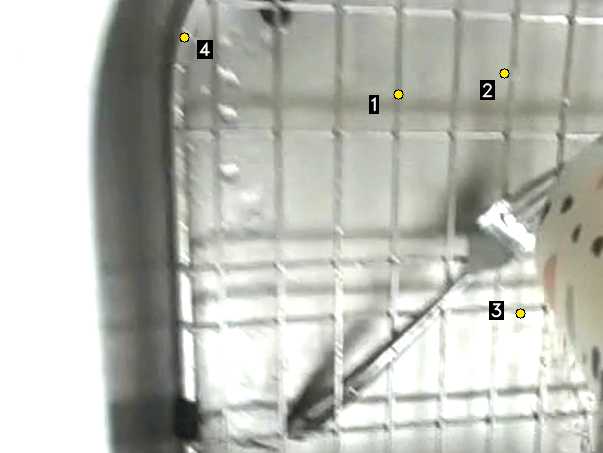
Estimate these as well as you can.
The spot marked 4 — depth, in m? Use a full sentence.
The picture puts the spot marked 4 at a depth of 0.479 m.
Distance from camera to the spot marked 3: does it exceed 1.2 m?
no
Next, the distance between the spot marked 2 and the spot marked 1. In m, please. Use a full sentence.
Going straight from the spot marked 2 to the spot marked 1 covers 0.052 m.
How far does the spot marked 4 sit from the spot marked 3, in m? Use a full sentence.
The segment joining the spot marked 3 and the spot marked 4 has a length of 0.213 m.
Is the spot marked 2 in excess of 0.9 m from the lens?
no
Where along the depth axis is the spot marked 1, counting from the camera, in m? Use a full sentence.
In this image, the depth of the spot marked 1 is roughly 0.503 m.
